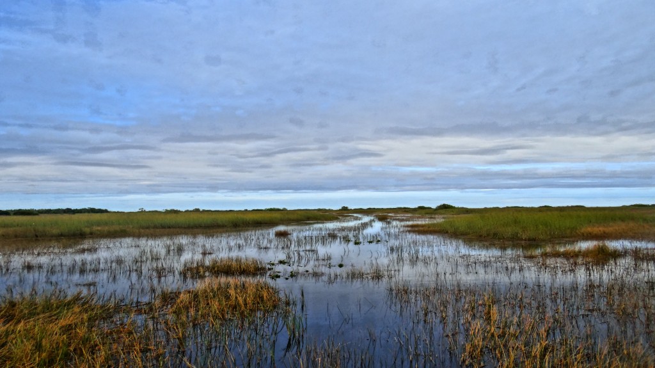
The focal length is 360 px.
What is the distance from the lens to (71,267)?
14477 millimetres

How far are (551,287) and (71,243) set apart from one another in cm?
2554

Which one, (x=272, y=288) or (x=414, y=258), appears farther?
(x=414, y=258)

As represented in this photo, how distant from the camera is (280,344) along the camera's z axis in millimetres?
6738

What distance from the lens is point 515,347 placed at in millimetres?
5629

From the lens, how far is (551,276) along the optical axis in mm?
11336

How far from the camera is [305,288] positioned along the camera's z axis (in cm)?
1103

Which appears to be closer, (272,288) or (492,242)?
(272,288)

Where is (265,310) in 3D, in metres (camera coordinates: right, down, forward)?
(-1.47, 2.98, 8.52)

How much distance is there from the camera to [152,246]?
20875mm

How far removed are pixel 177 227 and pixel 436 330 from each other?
3169cm

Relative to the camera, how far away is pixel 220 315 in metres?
7.94

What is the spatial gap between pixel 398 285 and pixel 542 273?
5.01 m

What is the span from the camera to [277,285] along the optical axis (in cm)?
1148

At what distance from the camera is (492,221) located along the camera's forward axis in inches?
1063

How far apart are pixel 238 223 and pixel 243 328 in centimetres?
3199

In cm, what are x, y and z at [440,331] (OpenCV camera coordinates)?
(219, 286, 704)

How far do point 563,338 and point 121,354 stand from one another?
23.9 feet

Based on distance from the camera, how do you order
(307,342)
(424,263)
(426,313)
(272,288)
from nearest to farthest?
1. (307,342)
2. (426,313)
3. (272,288)
4. (424,263)

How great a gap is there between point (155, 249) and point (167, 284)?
8.57 m

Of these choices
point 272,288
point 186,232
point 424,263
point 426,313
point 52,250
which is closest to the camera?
point 426,313

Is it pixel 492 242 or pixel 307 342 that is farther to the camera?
pixel 492 242

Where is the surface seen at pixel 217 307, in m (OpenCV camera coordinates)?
(-2.49, 2.80, 8.23)
